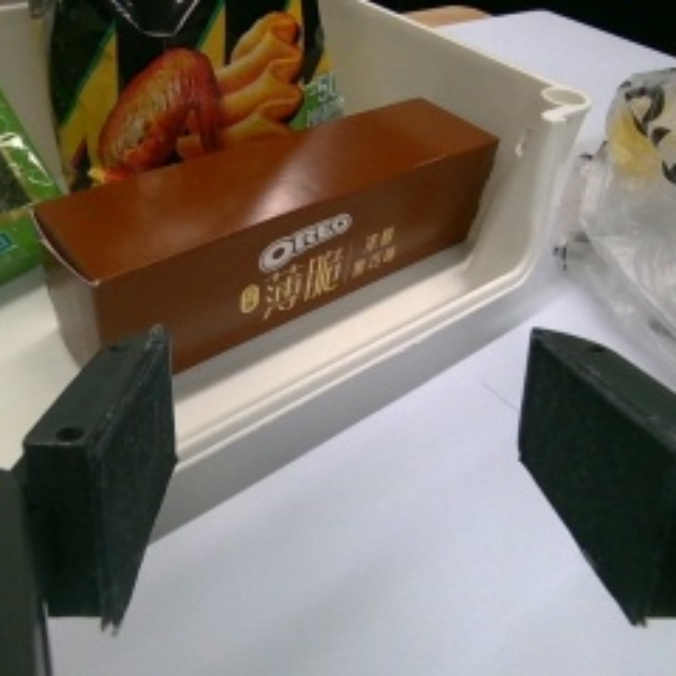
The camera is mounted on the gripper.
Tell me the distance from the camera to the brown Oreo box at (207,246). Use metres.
0.191 m.
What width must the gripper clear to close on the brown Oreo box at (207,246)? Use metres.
0.067 m.
